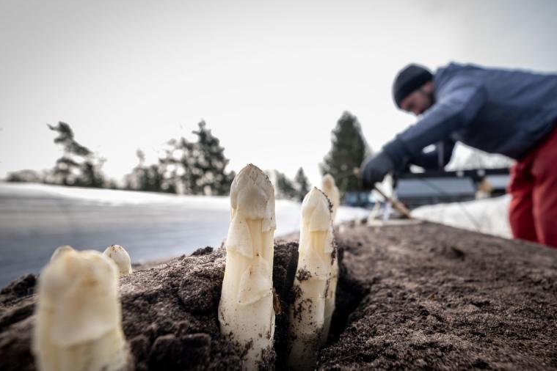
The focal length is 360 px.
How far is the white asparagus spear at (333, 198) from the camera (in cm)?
52.5
